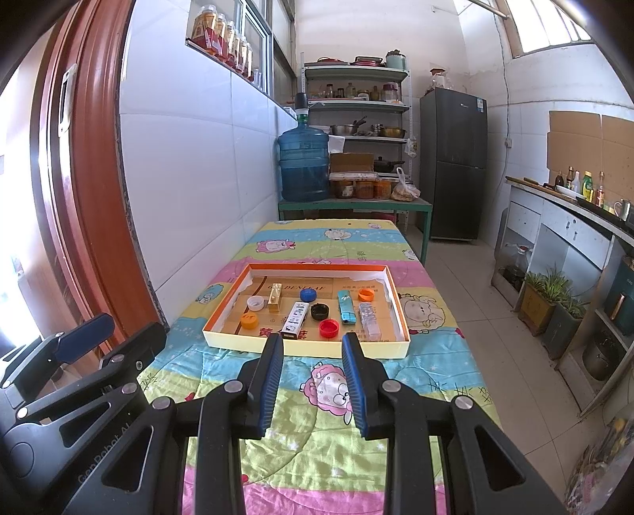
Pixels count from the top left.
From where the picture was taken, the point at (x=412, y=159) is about 204 centimeters away.
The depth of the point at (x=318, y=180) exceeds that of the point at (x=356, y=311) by 79 centimeters.
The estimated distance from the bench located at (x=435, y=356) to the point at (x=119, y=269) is 48 centimeters.
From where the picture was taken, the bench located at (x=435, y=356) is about 31 centimeters away.
